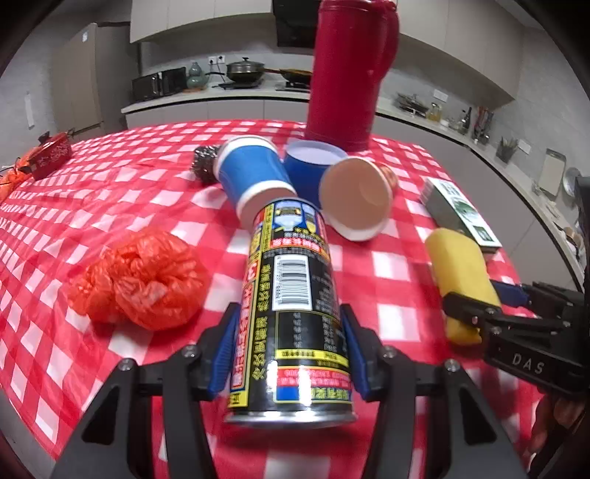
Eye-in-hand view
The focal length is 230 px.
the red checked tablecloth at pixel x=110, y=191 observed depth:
0.246 metres
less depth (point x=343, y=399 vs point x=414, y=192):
point x=343, y=399
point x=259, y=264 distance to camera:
0.113 metres
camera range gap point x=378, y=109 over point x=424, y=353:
1.145 metres
